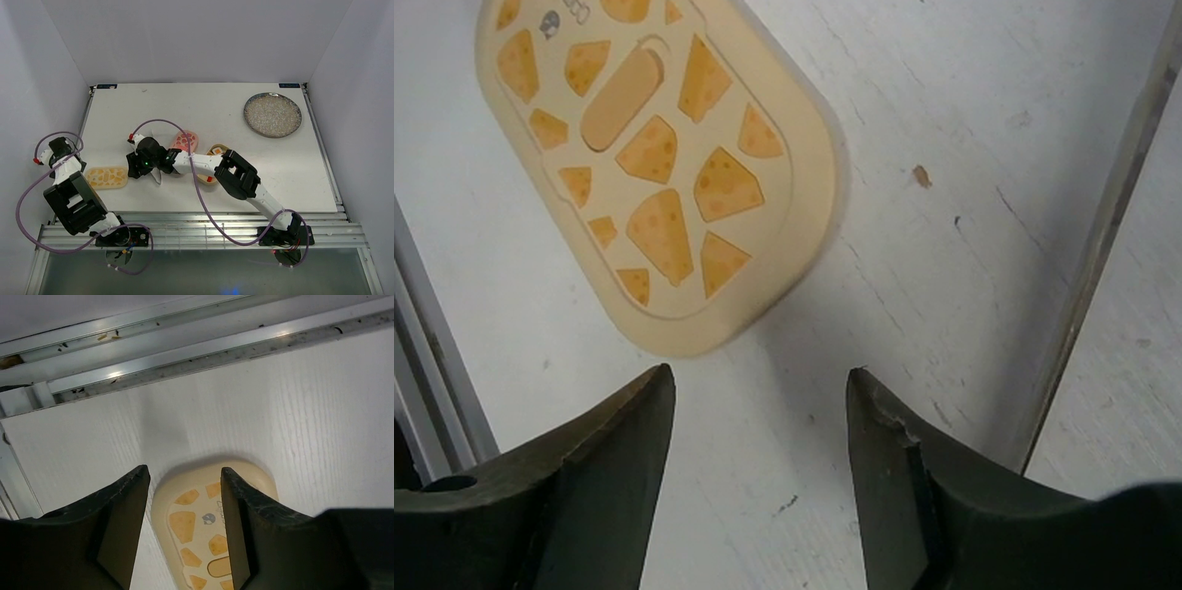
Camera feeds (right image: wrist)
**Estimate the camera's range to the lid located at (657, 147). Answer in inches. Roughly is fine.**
It's about 8 inches away.

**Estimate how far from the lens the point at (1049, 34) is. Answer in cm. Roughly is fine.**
The depth is 15 centimetres.

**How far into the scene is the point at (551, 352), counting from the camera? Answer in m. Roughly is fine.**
Around 0.23 metres.

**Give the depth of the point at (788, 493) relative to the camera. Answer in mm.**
It's 183 millimetres away.

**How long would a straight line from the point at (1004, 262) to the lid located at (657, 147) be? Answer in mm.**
Roughly 121 millimetres.

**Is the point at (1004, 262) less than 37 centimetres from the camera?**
Yes.

